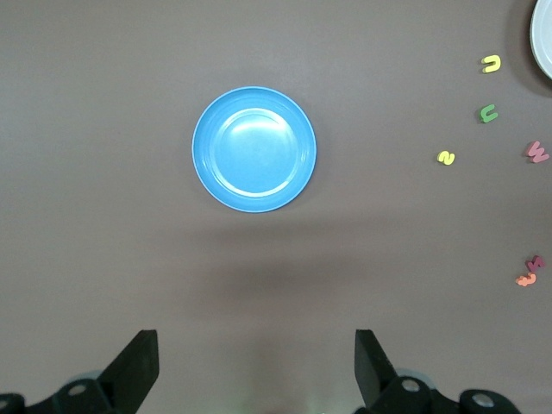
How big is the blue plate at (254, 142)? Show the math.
True size ≈ 19.6 cm
Edge pixels: (254, 87), (254, 211)
Size in pixels = 211 - 87 = 124 px
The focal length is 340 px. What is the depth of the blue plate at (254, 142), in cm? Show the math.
Depth = focal length × true size / size in pixels = 340 × 19.6 / 124 = 53.7 cm
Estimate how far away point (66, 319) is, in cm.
61.8
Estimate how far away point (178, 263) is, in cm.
59.3
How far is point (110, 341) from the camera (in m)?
0.625
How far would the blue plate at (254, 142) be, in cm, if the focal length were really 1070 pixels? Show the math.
Depth = focal length × true size / size in pixels = 1070 × 19.6 / 124 = 169.1 cm
